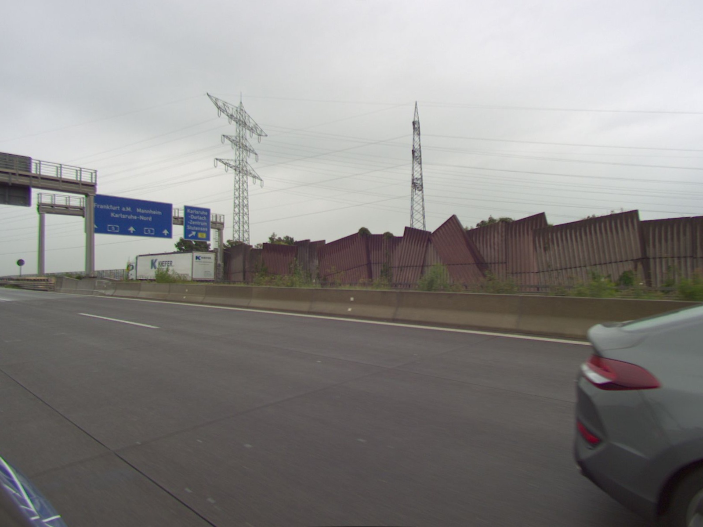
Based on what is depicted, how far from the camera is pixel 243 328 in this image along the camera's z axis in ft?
36.2

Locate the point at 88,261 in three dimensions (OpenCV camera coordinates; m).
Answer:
(-19.93, -0.19, 33.81)

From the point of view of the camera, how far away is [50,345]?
29.1 feet

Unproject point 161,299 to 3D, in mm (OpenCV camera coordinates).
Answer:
(-9316, 1716, 21839)

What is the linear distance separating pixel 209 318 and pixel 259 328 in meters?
3.24

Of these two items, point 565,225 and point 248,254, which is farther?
point 248,254

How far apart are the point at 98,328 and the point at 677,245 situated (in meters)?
29.0

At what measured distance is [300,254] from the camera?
157 ft

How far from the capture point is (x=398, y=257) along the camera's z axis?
1520 inches

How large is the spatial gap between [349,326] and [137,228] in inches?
1803

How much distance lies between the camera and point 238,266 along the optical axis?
185ft

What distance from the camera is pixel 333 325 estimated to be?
36.5 ft

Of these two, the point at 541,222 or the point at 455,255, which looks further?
the point at 455,255

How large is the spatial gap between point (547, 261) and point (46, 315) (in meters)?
27.9

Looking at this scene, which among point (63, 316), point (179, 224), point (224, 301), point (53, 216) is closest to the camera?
point (63, 316)

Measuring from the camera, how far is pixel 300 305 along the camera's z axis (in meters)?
14.9

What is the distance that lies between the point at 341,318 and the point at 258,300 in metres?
4.75

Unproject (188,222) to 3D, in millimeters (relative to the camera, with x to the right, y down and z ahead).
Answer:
(-19904, -4808, 54123)

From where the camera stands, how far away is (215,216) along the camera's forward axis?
188ft

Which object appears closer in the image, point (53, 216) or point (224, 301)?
point (224, 301)

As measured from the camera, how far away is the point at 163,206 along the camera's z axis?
5194 cm

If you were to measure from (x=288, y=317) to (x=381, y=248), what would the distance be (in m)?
27.3

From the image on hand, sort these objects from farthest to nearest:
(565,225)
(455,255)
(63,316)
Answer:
1. (455,255)
2. (565,225)
3. (63,316)
